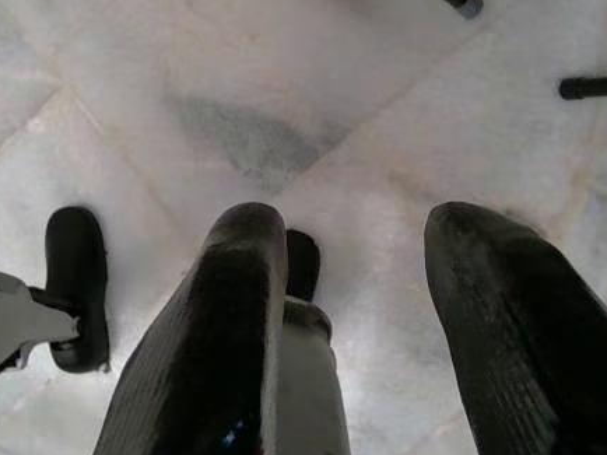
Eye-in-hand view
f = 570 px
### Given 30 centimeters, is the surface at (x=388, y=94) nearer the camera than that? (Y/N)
N

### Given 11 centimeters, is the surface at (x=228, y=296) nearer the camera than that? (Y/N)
Y

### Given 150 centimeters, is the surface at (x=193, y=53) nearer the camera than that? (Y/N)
Y

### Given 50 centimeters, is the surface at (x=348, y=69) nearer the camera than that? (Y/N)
N

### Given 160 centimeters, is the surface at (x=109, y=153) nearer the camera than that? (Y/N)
Y

